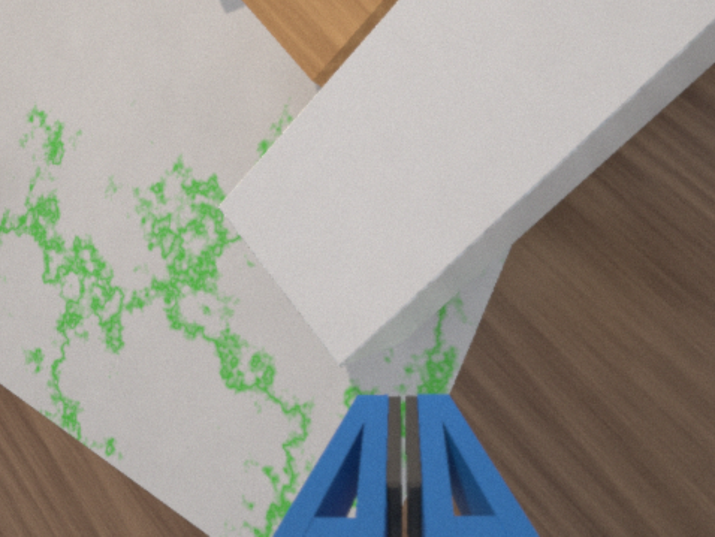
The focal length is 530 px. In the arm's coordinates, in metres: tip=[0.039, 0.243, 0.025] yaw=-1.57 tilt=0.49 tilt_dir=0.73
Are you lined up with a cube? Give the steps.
Cube: pixel (320, 29)
Spot straight below the gripper: (487, 351)
Offset right in the image ≈ -0.033 m
Offset up in the image ≈ 0.083 m
Image right, in the arm's axes = (cos(yaw), sin(yaw)) = (cos(-1.57), sin(-1.57)) = (0.001, -1.000)
Image up, in the arm's axes = (-sin(yaw), cos(yaw)) = (1.000, 0.001)
Move = offset right * image right + offset up * image up = -0.033 * (0.001, -1.000) + 0.083 * (1.000, 0.001) = (0.083, 0.033) m
Target = tip + move = (0.039, 0.243) + (0.083, 0.033) = (0.122, 0.276) m
Length of the move = sqrt(0.083^2 + 0.033^2) = 0.089 m
Lined up (within 0.02 m)? 0.089 >= 0.02, so no
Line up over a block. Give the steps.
Block: pixel (459, 145)
Spot straight below the gripper: (487, 351)
Offset right in the image ≈ 0.004 m
Offset up in the image ≈ 0.050 m
Image right, in the arm's axes = (cos(yaw), sin(yaw)) = (cos(-1.57), sin(-1.57)) = (0.001, -1.000)
Image up, in the arm's axes = (-sin(yaw), cos(yaw)) = (1.000, 0.001)
Move = offset right * image right + offset up * image up = 0.004 * (0.001, -1.000) + 0.050 * (1.000, 0.001) = (0.050, -0.004) m
Target = tip + move = (0.039, 0.243) + (0.050, -0.004) = (0.089, 0.239) m
Length of the move = sqrt(0.050^2 + (-0.004)^2) = 0.050 m
Lined up to begin with (within 0.02 m)? 0.050 >= 0.02, so no
